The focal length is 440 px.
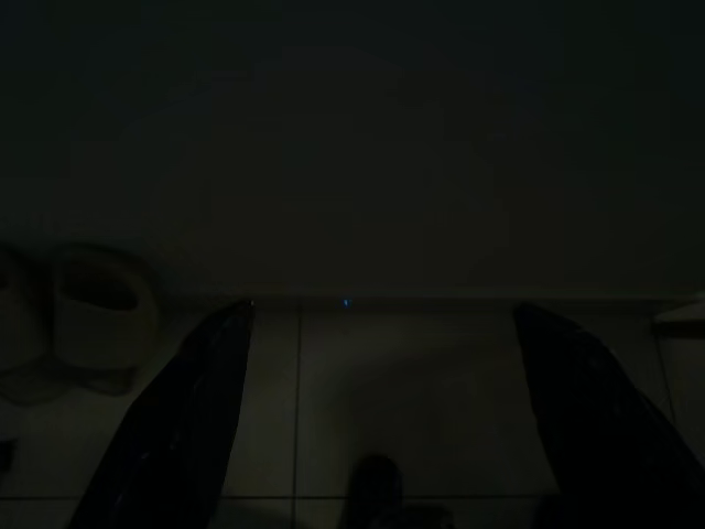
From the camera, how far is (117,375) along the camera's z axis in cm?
61.3

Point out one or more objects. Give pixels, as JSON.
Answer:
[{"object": "tiled floor", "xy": [442, 386]}]

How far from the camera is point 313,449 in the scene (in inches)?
24.89

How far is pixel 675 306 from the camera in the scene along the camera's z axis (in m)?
0.72

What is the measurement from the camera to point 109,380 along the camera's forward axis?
0.61 meters

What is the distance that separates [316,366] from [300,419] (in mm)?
80

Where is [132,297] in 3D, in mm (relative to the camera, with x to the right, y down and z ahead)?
(-266, 40, 532)

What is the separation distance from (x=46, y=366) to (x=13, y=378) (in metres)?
0.04

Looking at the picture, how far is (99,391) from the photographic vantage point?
2.037 feet

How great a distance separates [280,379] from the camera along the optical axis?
0.66 meters

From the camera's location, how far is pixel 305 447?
633mm

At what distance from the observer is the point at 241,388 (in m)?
0.10

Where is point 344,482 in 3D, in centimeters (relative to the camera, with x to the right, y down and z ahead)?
(-1.0, 31.3, 62.5)
